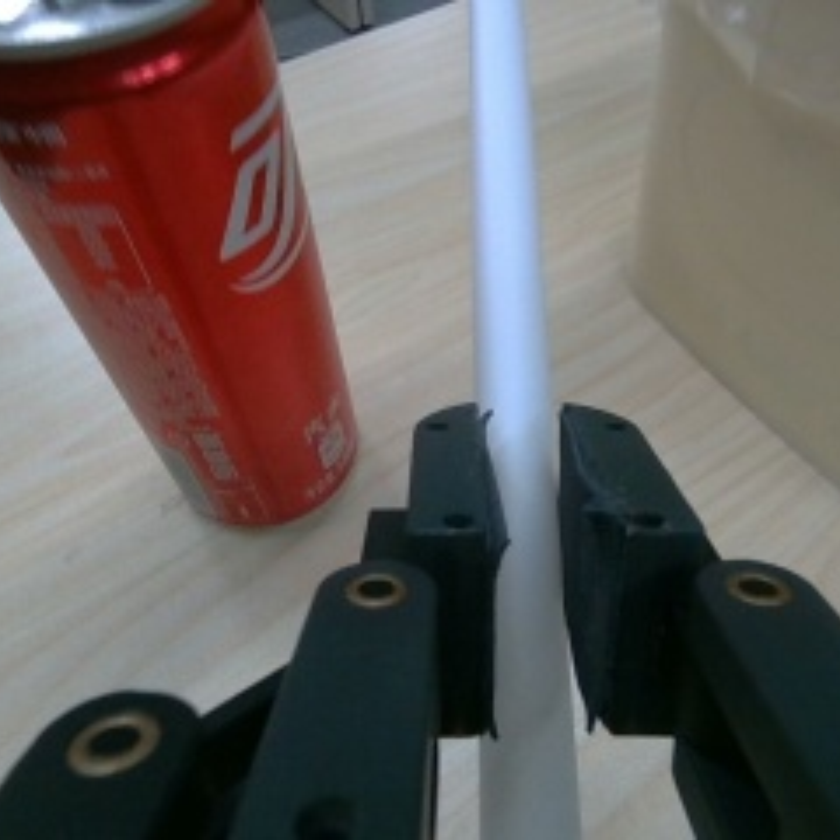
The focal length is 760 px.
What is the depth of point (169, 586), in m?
0.21
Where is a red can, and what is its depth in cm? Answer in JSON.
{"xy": [113, 96], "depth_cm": 11.3}
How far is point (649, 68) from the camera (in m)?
0.36
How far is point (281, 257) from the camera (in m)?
0.15
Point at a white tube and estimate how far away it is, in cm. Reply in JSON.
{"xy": [530, 796], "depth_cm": 8.1}
